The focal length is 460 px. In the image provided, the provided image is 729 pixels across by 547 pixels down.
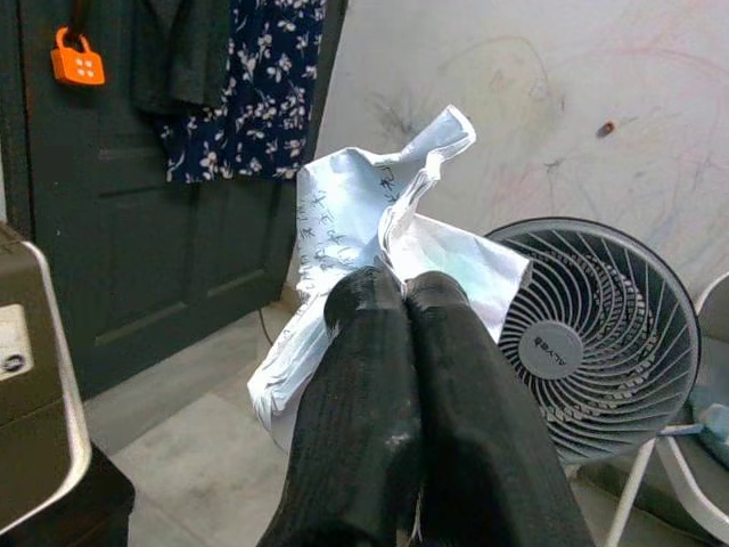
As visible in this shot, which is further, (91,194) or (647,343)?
(91,194)

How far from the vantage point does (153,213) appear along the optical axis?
0.945m

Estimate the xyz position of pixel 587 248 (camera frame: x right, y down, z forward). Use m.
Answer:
(0.211, -0.019, 0.437)

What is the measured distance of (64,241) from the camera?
80.7cm

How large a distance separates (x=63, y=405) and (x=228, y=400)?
2.560ft

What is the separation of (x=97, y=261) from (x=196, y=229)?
23.7 cm

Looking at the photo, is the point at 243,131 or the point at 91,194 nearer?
the point at 91,194

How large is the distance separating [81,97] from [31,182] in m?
0.156

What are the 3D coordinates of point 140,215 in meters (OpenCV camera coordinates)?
(-0.446, -0.107, 0.921)

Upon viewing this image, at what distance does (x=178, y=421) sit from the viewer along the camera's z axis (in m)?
1.003

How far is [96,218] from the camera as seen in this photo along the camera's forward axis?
2.761 ft

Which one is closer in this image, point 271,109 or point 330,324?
point 330,324

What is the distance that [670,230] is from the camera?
99.1 cm

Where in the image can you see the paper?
(376, 250)

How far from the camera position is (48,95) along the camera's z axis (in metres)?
0.694

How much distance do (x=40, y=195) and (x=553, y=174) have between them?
1019mm

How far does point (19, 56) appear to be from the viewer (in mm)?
645

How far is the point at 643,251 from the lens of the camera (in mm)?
425
